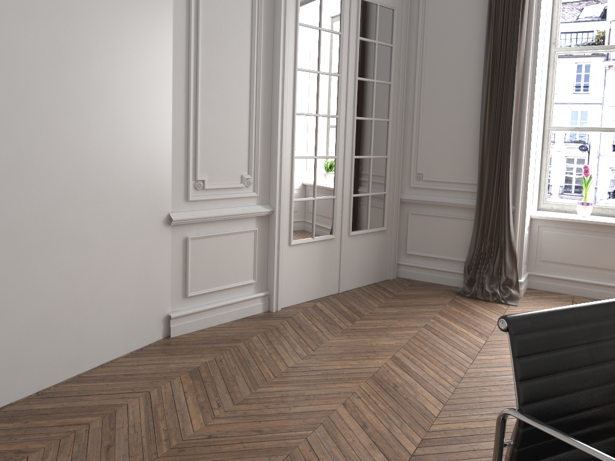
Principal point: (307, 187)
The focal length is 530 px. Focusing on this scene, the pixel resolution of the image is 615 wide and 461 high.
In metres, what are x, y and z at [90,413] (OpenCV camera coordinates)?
(-1.02, 1.07, 2.51)

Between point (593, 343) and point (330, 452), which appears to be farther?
point (330, 452)

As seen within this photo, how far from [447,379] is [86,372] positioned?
2004mm

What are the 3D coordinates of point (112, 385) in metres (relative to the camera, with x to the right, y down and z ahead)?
(-1.03, 1.04, 2.79)

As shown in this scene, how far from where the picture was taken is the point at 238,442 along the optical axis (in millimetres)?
2310

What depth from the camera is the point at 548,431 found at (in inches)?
42.8

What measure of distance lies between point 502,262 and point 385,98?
1761 mm

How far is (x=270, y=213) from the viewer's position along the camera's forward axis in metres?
3.97

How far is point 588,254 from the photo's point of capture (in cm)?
467

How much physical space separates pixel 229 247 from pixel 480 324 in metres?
1.92

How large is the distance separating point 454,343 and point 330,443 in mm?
1495

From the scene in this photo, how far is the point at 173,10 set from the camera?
330 centimetres

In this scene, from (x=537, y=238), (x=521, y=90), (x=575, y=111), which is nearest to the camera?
(x=521, y=90)

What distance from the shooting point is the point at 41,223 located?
2639 millimetres

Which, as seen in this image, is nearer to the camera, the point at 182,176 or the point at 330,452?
the point at 330,452

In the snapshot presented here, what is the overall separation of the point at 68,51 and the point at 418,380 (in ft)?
8.39

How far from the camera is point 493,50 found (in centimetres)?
456

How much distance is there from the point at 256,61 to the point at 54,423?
2529 mm

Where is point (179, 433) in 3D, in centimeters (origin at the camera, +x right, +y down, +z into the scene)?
(-57, 109, 236)

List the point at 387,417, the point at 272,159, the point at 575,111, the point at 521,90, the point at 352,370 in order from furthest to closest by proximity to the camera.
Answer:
the point at 575,111, the point at 521,90, the point at 272,159, the point at 352,370, the point at 387,417

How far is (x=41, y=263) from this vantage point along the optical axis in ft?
8.71

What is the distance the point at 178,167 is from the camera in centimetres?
342
